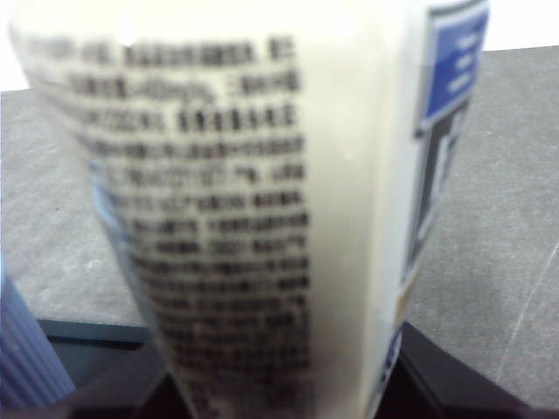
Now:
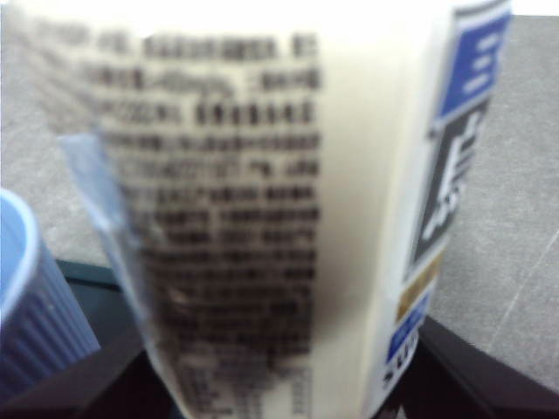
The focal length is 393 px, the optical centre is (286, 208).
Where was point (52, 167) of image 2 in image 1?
[48, 231]
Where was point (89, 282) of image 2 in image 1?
[80, 340]
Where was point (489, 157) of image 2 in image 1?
[477, 181]
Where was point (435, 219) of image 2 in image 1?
moved
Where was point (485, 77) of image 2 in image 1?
moved
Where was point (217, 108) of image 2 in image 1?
moved
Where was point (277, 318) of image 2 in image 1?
moved
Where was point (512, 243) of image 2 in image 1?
[510, 261]
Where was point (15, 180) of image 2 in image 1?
[11, 247]
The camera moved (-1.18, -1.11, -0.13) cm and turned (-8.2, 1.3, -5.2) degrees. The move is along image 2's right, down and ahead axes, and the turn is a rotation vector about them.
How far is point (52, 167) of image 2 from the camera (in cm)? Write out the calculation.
Match in image 1: (48, 231)
Lens distortion: small
Corrected for the turn = (48, 231) rotated by (8.2, -1.3, 5.2) degrees = (36, 152)
Disparity in x = 36 - 52 = -16 px
Pixels from centre = 36 - 286 = -250 px
Depth = (focal length * move right - pixels from centre * move ahead) / disparity = (393 * (-1.18) - (-250) * (-0.13)) / (-16) = (-463.74 - 32.5) / (-16) = -496.24 / (-16) = 31.0 cm
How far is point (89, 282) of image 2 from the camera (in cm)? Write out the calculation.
Match in image 1: (80, 340)
Lens distortion: small
Corrected for the turn = (80, 340) rotated by (8.2, -1.3, 5.2) degrees = (67, 262)
Disparity in x = 67 - 89 = -22 px
Pixels from centre = 67 - 286 = -219 px
Depth = (focal length * move right - pixels from centre * move ahead) / disparity = (393 * (-1.18) - (-219) * (-0.13)) / (-22) = (-463.74 - 28.47) / (-22) = -492.21 / (-22) = 22.4 cm
